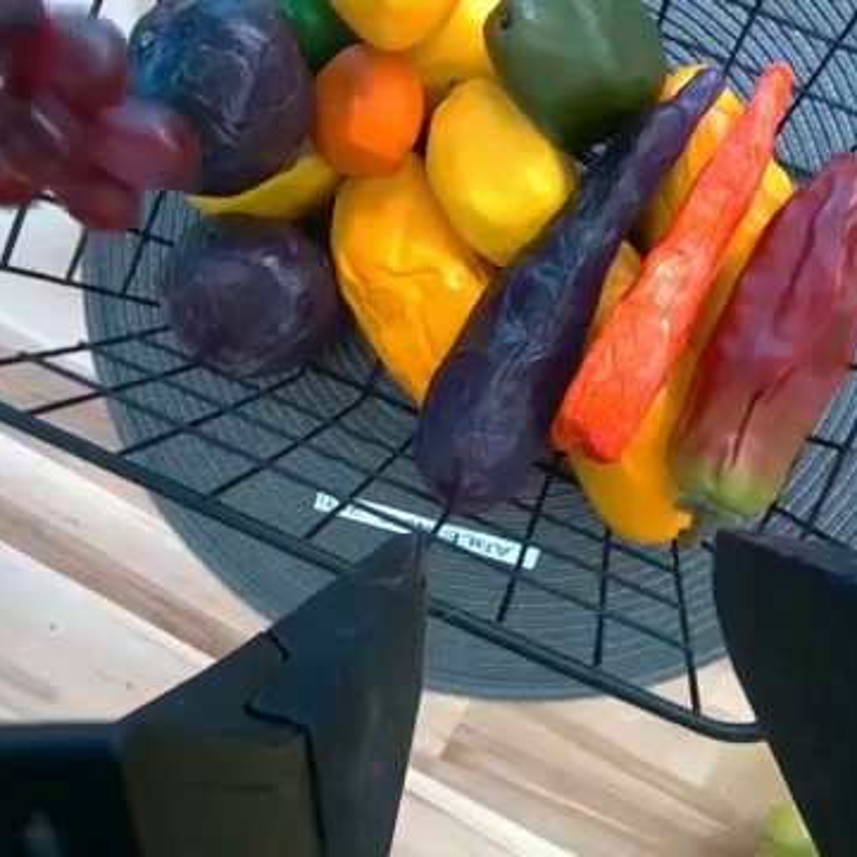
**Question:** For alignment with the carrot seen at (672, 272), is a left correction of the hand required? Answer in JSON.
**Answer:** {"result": false}

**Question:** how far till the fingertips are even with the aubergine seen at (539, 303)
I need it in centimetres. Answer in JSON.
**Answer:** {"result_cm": 14.2}

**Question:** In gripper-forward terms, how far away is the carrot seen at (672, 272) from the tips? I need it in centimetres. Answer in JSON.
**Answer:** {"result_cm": 15.2}

